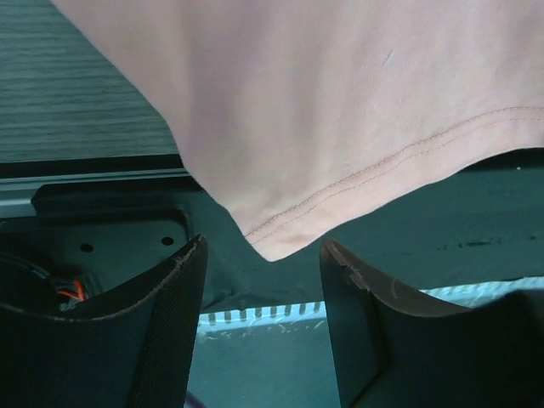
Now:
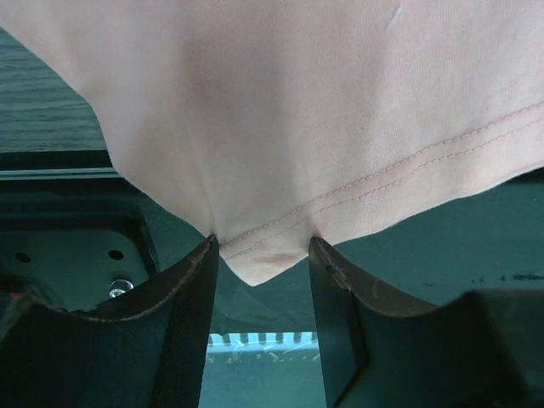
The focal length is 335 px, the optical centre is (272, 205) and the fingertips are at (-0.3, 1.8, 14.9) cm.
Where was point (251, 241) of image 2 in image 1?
[275, 225]
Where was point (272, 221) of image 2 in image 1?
[293, 207]
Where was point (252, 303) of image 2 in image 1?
[270, 279]
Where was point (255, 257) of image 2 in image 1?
[277, 238]
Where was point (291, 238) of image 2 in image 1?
[306, 221]
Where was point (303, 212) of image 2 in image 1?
[316, 198]
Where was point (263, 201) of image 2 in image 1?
[289, 192]
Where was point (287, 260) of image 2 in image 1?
[302, 240]
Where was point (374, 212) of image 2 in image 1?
[369, 197]
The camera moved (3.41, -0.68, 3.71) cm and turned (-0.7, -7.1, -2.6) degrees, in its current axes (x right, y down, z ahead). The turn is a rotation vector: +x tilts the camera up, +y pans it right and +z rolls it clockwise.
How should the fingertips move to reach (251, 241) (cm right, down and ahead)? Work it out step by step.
In image 1: (275, 225)
Lens distortion: small
Without the rotation = (275, 225) rotated by (0.7, 7.1, 2.6) degrees = (316, 222)
Parallax in x = 316 - 251 = 65 px
Pixels from centre = 316 - 272 = 44 px
Depth = (focal length × move right - pixels from centre × move ahead) / parallax = (335 × 3.41 - 44 × 3.71) / 65 = (1142.35 - 163.24) / 65 = 979.11 / 65 = 15.1 cm
Right of the camera = (x - centre x) × depth / focal length = (251 - 272) × 15.1 / 335 = -0.9 cm
Down from the camera = (y - centre y) × depth / focal length = (241 - 205) × 15.1 / 335 = 1.6 cm
Offset = (right, down, depth) - fingertips = (-0.9, 1.6, 15.1) - (-0.3, 1.8, 14.9) = (-0.6, -0.2, 0.2) cm
Between the fingers? yes
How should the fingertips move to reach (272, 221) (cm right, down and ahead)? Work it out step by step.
In image 1: (293, 207)
Lens distortion: small
Without the rotation = (293, 207) rotated by (0.7, 7.1, 2.6) degrees = (335, 205)
Parallax in x = 335 - 272 = 63 px
Pixels from centre = 335 - 272 = 63 px
Depth = (focal length × move right - pixels from centre × move ahead) / parallax = (335 × 3.41 - 63 × 3.71) / 63 = (1142.35 - 233.73) / 63 = 908.62 / 63 = 14.4 cm
Right of the camera = (x - centre x) × depth / focal length = (272 - 272) × 14.4 / 335 = 0.0 cm
Down from the camera = (y - centre y) × depth / focal length = (221 - 205) × 14.4 / 335 = 0.7 cm
Offset = (right, down, depth) - fingertips = (0.0, 0.7, 14.4) - (-0.3, 1.8, 14.9) = (0.3, -1.1, -0.5) cm
Between the fingers? maybe
